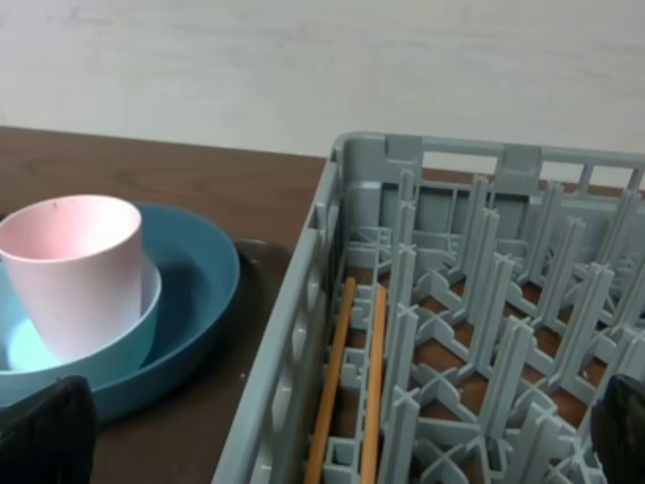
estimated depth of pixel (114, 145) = 638 millimeters
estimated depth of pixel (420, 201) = 430 millimeters
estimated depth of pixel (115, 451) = 272 millimeters
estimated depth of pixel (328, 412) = 273 millimeters
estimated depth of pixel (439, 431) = 267 millimeters
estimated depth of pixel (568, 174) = 576 millimeters
